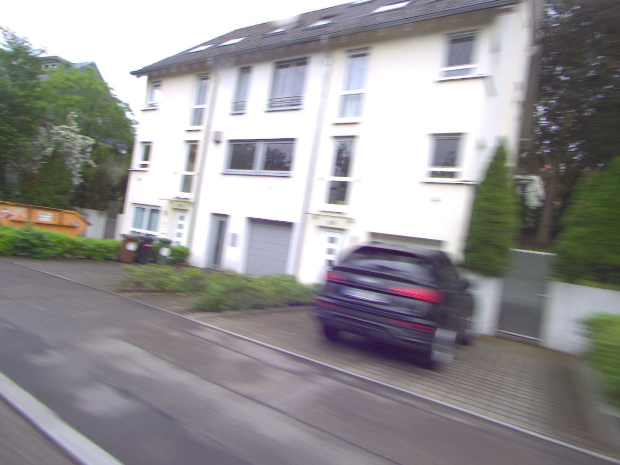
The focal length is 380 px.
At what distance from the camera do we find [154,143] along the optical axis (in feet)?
57.1

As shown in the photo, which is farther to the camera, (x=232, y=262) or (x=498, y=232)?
(x=232, y=262)

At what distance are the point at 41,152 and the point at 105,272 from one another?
1274cm

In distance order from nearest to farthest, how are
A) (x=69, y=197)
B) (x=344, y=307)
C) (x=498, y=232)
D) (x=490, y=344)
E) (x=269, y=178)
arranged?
1. (x=344, y=307)
2. (x=490, y=344)
3. (x=498, y=232)
4. (x=269, y=178)
5. (x=69, y=197)

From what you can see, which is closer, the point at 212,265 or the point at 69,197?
the point at 212,265

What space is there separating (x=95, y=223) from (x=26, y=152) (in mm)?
4208

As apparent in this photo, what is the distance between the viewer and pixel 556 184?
25202 mm

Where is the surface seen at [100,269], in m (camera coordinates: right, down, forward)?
(-5.87, 0.99, 10.55)

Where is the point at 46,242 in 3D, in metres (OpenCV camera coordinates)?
(-7.51, 0.27, 10.70)

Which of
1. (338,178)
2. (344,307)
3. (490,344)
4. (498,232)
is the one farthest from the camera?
(338,178)

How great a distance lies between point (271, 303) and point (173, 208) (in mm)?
10030

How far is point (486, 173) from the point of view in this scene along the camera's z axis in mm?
10069

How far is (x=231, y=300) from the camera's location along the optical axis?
7501 millimetres

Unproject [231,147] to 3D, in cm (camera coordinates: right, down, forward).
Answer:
(-309, -323, 1507)

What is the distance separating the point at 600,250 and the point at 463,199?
3.11m

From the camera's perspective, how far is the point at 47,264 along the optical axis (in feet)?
32.8

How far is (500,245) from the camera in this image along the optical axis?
9415 mm

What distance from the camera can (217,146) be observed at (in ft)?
50.1

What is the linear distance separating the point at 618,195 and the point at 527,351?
12.4 ft

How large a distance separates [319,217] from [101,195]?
1307cm

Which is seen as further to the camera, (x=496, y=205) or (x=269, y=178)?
(x=269, y=178)

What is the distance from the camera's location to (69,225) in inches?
609

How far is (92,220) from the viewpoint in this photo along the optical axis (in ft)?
63.6
